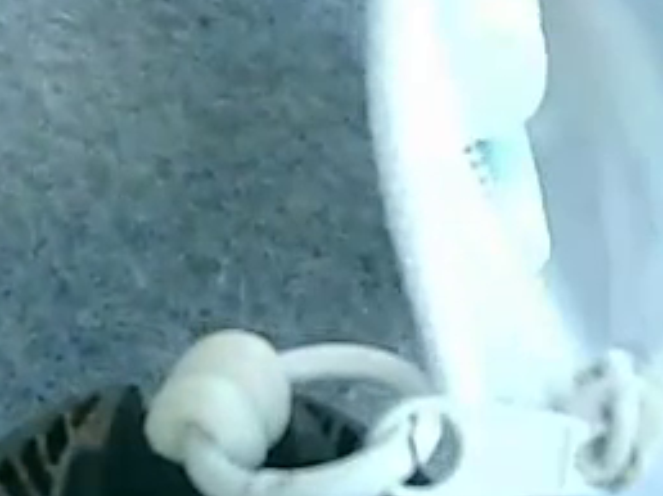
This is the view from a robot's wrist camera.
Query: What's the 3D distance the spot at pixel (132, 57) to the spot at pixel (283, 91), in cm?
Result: 4.0 centimetres
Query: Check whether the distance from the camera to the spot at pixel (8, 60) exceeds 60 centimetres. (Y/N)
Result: N
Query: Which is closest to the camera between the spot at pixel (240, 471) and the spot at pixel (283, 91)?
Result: the spot at pixel (240, 471)
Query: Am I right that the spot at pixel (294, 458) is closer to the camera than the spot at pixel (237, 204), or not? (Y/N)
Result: Y
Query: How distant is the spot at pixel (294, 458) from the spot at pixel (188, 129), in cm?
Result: 18.6 centimetres
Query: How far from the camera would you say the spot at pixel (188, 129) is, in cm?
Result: 28.2 centimetres
